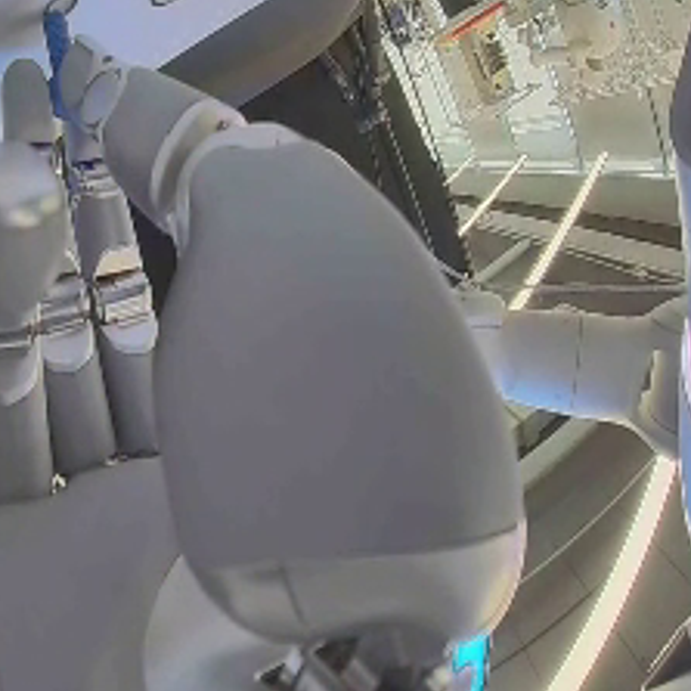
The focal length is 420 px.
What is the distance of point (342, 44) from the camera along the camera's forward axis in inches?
25.49

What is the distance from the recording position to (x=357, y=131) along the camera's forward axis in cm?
68.7

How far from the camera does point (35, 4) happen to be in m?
0.079

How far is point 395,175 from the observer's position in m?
0.712

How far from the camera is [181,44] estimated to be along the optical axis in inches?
7.65

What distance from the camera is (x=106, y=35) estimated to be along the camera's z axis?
0.124 meters

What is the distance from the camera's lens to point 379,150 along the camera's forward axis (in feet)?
2.295

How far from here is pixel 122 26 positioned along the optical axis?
0.127 metres
